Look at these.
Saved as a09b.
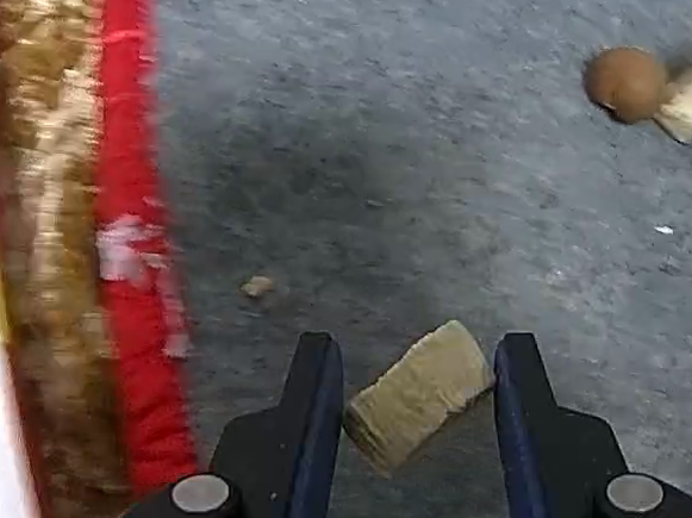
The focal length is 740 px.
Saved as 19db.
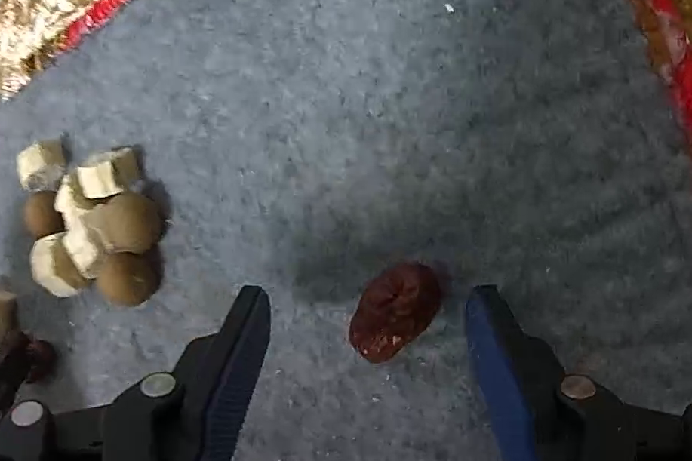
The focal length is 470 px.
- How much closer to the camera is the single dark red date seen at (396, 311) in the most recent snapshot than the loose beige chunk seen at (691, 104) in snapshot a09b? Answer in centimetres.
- 11.1 cm
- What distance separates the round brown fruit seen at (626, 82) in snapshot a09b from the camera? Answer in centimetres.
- Approximately 22.8 cm
